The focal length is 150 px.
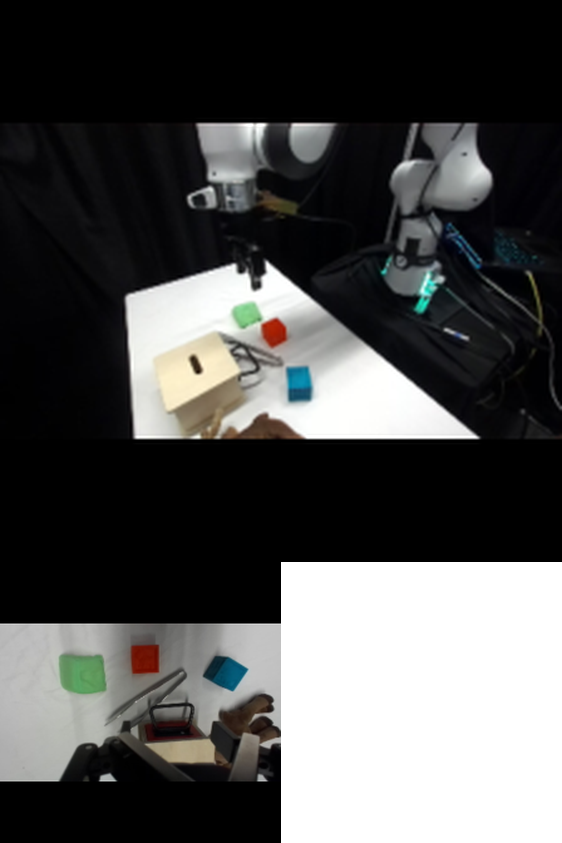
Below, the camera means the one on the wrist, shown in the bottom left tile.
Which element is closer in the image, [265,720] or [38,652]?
[38,652]

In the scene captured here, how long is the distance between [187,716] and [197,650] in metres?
0.167

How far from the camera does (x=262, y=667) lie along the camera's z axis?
0.376 meters

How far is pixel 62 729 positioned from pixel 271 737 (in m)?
0.520

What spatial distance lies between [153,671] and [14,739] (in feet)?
1.317

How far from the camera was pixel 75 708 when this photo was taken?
15.03 inches

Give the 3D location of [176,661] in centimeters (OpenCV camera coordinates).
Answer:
(8.4, -10.2, 36.1)

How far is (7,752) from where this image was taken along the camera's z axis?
0.407 metres

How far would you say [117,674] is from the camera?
363mm

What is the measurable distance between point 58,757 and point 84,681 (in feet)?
0.794

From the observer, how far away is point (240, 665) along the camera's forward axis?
1.099 feet

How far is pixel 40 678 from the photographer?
0.356 m

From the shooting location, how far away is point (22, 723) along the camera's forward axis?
38.6cm

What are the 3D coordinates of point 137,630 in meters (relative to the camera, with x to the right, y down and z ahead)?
(-0.008, -0.165, 0.337)

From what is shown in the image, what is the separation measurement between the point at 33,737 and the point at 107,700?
22.1 cm

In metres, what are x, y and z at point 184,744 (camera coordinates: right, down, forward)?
(0.092, 0.085, 0.319)

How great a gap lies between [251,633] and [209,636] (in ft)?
0.330

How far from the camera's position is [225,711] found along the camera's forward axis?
39.5cm

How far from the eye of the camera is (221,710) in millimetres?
403

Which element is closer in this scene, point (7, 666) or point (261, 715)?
point (7, 666)

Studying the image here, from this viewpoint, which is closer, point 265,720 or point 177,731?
point 177,731
